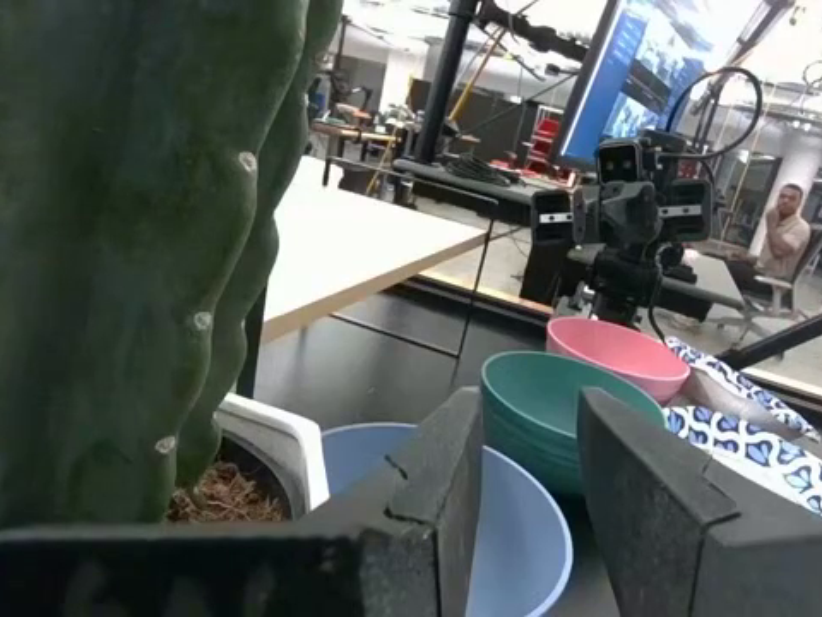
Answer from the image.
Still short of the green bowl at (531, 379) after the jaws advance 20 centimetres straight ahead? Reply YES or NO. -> YES
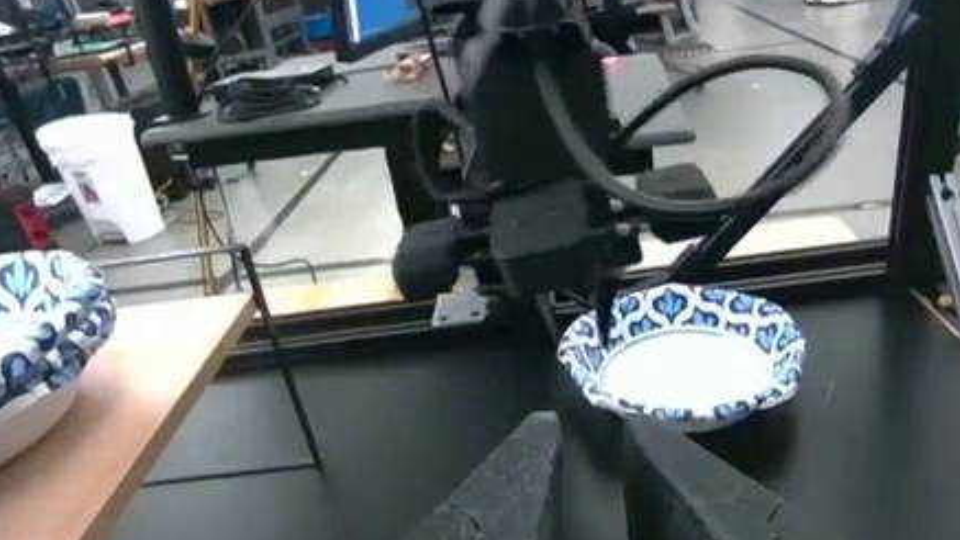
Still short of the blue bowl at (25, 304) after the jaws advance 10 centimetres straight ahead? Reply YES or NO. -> YES
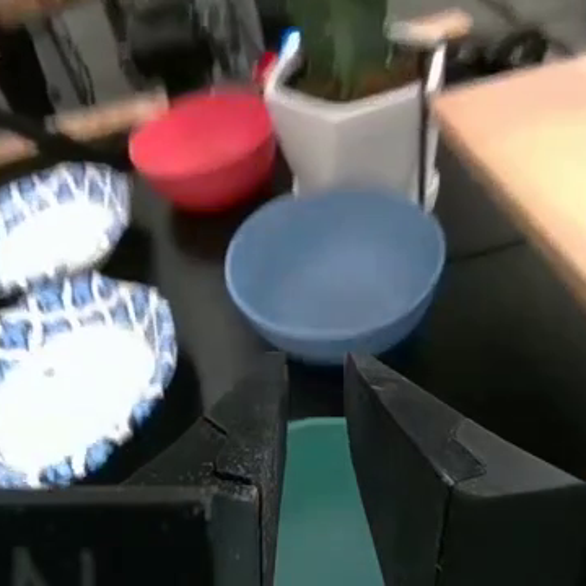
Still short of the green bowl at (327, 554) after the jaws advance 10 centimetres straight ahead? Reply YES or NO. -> YES
